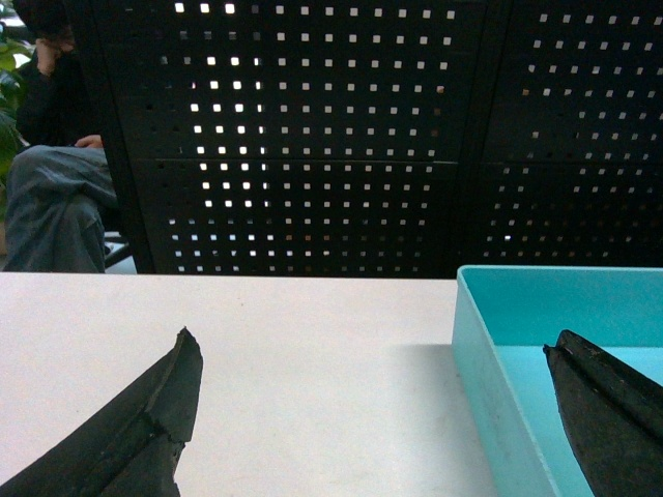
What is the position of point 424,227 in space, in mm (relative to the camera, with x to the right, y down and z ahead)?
(161, -60, 808)

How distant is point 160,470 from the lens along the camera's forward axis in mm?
80

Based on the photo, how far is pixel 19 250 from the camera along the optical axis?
4.097 feet

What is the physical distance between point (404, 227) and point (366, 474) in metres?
0.537

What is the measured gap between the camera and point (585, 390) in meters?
0.087

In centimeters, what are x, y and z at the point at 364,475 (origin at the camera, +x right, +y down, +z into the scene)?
(1.9, 17.3, 33.2)

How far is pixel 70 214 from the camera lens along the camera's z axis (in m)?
1.289

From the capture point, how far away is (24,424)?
0.366 meters

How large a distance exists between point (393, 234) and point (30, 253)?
44.74 inches

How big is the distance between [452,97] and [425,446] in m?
0.547

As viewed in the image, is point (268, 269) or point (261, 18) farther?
point (268, 269)

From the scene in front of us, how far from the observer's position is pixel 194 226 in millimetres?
778

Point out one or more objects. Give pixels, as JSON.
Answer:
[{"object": "seated person", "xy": [52, 202]}]

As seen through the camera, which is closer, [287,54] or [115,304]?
[115,304]

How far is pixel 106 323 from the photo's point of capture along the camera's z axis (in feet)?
1.576

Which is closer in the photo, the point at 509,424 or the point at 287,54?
the point at 509,424

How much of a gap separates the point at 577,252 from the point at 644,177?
17.9 cm

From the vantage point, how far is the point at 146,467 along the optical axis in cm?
7.5
